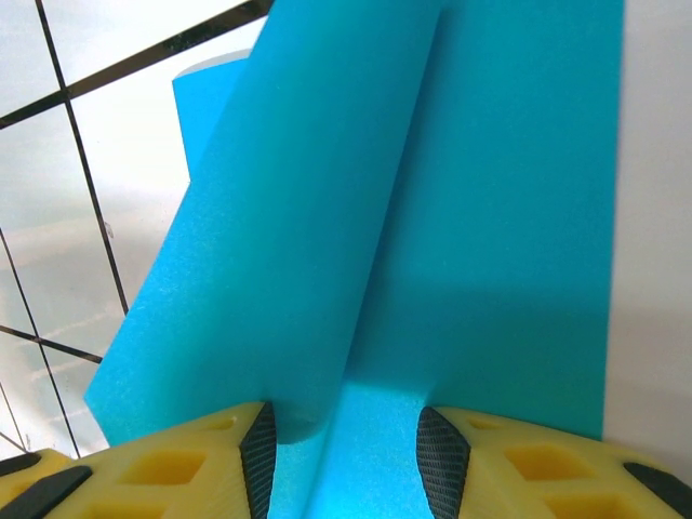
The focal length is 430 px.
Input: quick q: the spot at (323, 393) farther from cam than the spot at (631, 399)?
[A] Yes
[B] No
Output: A
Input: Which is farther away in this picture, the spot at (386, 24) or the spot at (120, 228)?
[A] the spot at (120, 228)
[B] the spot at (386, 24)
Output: A
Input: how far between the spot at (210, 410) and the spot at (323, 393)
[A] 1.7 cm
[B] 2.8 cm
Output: B
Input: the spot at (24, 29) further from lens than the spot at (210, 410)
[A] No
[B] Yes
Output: B
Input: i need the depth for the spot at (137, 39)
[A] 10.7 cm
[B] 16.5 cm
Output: A
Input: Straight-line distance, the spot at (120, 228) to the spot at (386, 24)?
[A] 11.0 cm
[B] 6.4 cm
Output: A
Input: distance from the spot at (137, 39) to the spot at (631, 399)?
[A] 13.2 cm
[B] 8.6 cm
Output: A
